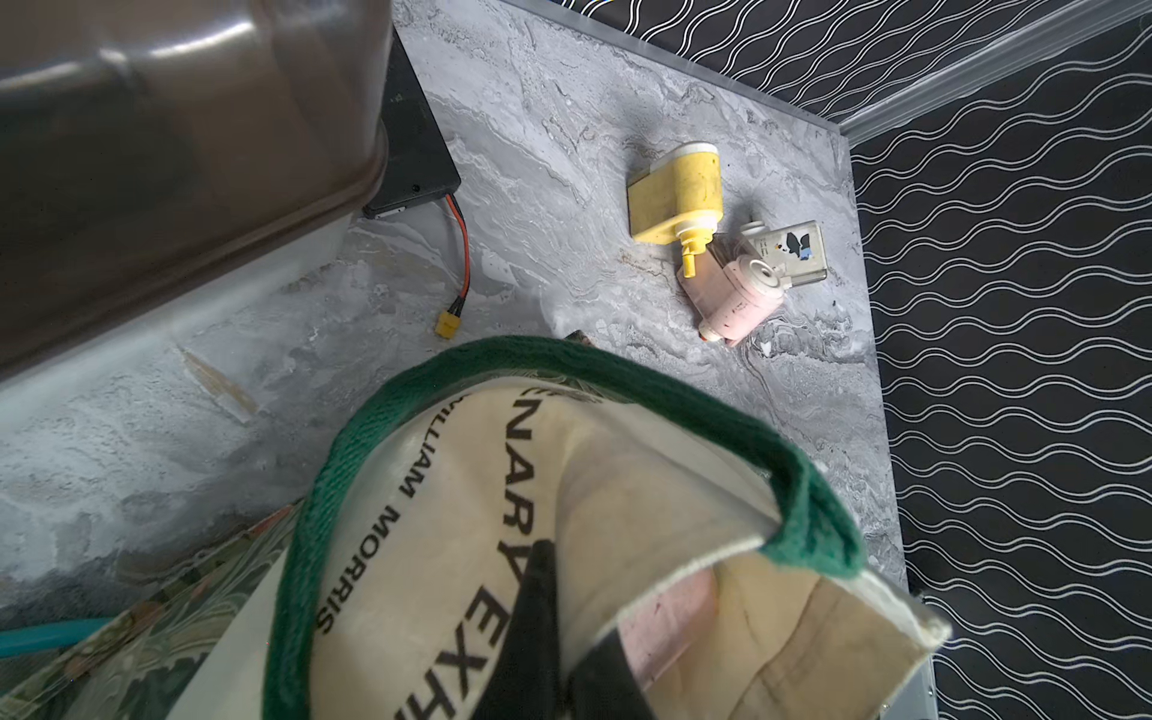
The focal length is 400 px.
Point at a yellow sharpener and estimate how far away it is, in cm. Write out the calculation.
Position in the image: (674, 193)
Edge pixels: (629, 214), (722, 207)
Size in pixels = sqrt((722 - 629)**2 + (214 - 207)**2) = 93 px
Physical size ~ 8.7 cm
Depth = focal length * physical size / size in pixels = 400 * 8.7 / 93 = 37.4 cm
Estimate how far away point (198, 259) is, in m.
0.12
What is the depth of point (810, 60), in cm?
53.1
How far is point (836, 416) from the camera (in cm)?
57.5
